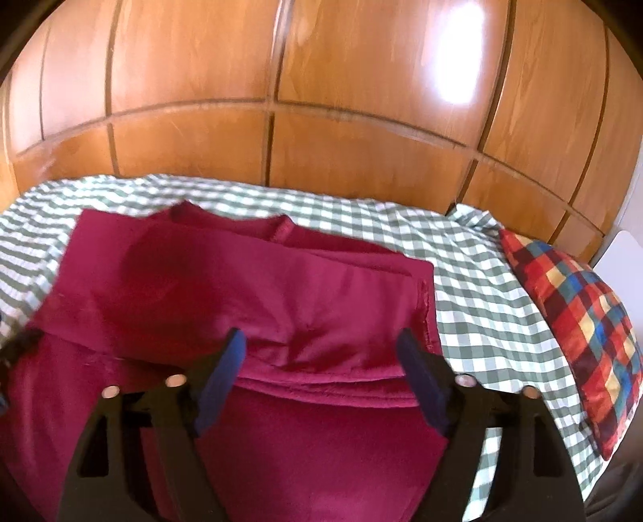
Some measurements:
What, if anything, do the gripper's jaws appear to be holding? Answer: The jaws are open and do not appear to be gripping anything.
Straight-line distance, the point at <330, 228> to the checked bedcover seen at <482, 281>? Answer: 229 mm.
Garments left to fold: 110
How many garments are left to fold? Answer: 110 garments
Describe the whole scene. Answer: A maroon piece of fabric, partly folded, lies on a green and white checked cover. Behind it is a panelled wooden surface with a bright reflection, and a multicoloured checked cushion sits on the right. Two dark gripper jaws reach in from the bottom of the view.
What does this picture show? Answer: It shows a robot-style gripper above a maroon cloth on a checked bed, with a wooden panel behind and a colourful cushion to the side.
